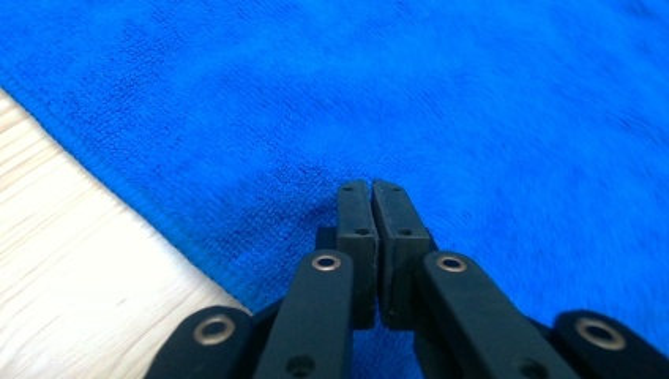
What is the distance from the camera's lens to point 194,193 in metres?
0.12

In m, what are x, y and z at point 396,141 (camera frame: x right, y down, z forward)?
(0.029, -0.022, 0.159)

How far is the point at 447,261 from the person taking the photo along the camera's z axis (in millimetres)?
72

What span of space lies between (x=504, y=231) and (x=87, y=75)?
0.625 feet

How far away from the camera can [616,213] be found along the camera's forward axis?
16.5cm

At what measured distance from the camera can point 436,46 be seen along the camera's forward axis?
7.25 inches

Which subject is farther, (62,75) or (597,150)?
(597,150)

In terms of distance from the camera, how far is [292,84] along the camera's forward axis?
0.510 feet

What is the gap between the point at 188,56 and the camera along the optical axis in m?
0.15

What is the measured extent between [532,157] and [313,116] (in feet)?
0.37

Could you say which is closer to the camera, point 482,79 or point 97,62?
point 97,62

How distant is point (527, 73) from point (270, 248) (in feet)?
0.57

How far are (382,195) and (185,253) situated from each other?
0.07 m

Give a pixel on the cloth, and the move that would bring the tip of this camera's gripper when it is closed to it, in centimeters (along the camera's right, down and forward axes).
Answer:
[474,95], offset (6.3, -5.6, 6.3)

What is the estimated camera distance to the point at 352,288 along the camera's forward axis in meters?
0.07

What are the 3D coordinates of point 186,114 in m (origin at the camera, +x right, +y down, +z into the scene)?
(-0.062, -0.031, 0.142)

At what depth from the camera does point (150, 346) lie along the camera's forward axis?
0.11m

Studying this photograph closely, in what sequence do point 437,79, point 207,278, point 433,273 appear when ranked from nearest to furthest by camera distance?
point 433,273 → point 207,278 → point 437,79
